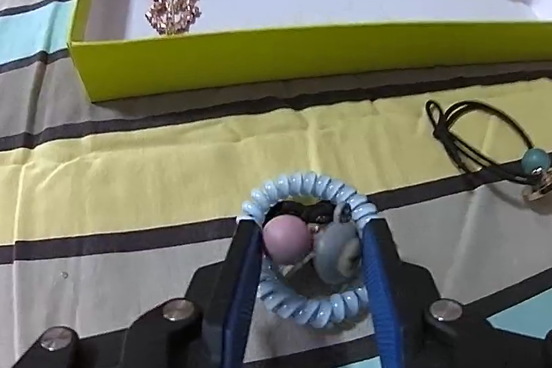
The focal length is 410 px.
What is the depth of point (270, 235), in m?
0.117
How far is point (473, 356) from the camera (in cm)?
6.3
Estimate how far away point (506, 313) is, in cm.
12.9
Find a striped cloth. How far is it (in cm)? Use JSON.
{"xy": [1, 207], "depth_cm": 12.9}
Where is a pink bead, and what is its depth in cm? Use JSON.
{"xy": [288, 240], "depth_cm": 11.7}
